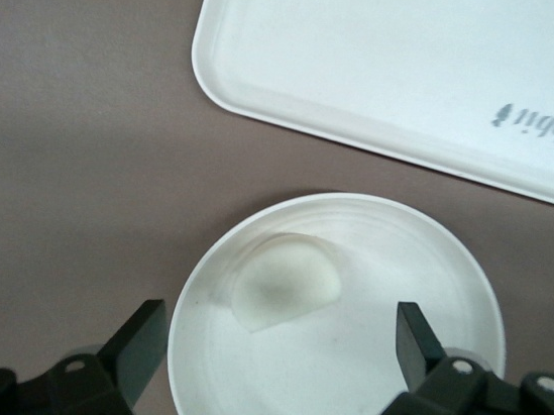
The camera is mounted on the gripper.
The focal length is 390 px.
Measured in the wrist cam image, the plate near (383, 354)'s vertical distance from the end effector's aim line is 6 cm down.
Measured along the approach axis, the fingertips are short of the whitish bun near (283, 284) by 6 cm.
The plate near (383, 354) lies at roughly 25 cm from the camera.
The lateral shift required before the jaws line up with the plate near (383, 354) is 6 cm right.
